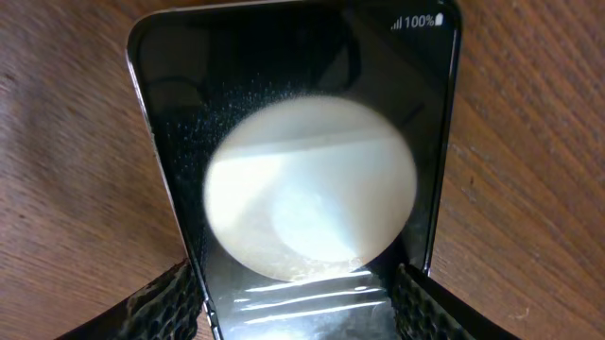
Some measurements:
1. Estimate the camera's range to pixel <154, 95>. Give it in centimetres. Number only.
6.9
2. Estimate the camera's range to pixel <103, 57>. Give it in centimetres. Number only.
7.1
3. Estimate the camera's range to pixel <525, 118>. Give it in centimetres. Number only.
8.9
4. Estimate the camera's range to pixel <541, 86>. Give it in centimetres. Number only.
8.6
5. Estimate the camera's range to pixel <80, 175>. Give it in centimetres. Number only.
8.1
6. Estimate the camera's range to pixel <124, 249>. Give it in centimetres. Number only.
9.2
